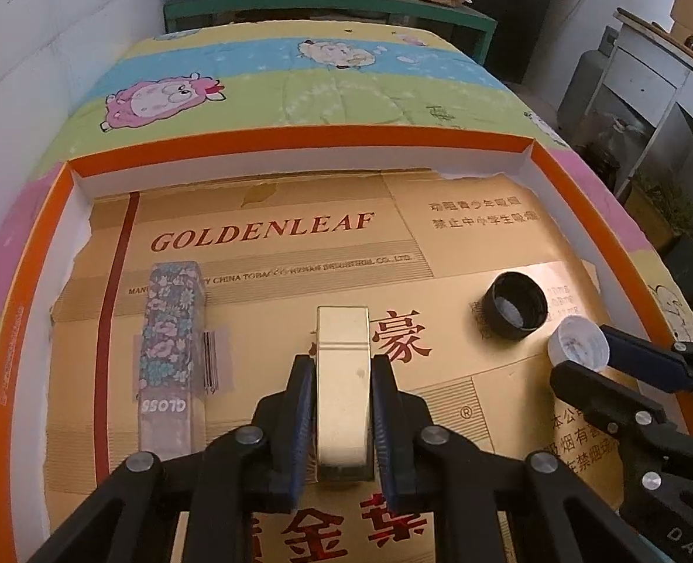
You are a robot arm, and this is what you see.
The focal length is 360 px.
**Question:** What's the length of the vector from point 425,505 to point 455,318, in millimetres?
**Answer:** 96

**Question:** Which of point 421,478 and point 643,261 is at the greater distance from the camera?
**Answer:** point 643,261

**Question:** Compared with point 455,318, is point 329,197 closer to the camera?
**Answer:** Nope.

**Question:** Could you check which is nearer to the camera, point 425,505 or point 502,559?
**Answer:** point 502,559

**Question:** I need the actual distance from point 643,261 to point 81,102, not the on-screen one. Use millimetres.
**Answer:** 543

**Question:** Check: point 81,102 nearer than 600 mm to camera?
**Answer:** Yep.

